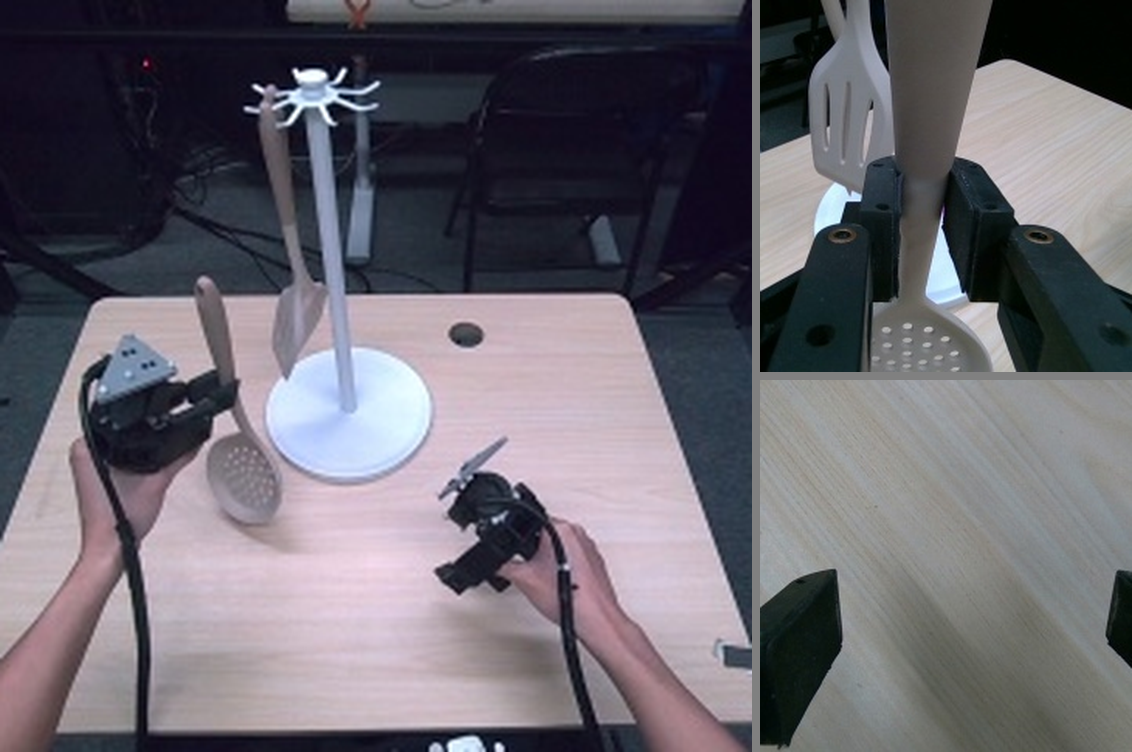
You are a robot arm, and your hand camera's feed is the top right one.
Roughly how much farther back than the spoon seen at (927, 140) is the surface at (782, 107) in cm?
Around 157.8 cm
Roughly how much farther back than the surface at (929, 31) is the surface at (830, 83) in cm?
Around 15.5 cm
Roughly how much farther back than the surface at (926, 158) is the surface at (853, 58) in cm?
Around 11.2 cm
Roughly how much farther back than the surface at (1024, 354) is the surface at (957, 166) in cm?
Around 3.2 cm
